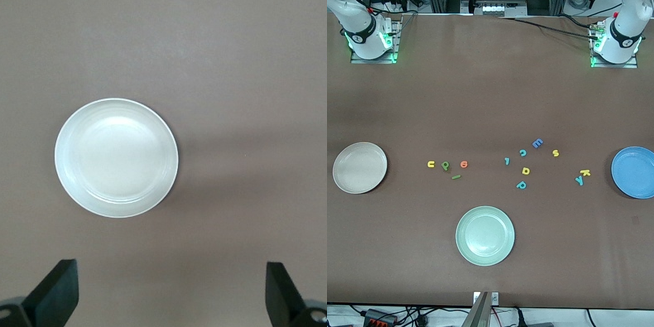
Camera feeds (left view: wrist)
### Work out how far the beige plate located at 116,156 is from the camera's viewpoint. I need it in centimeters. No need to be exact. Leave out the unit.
54

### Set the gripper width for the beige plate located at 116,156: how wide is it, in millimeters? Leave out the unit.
199

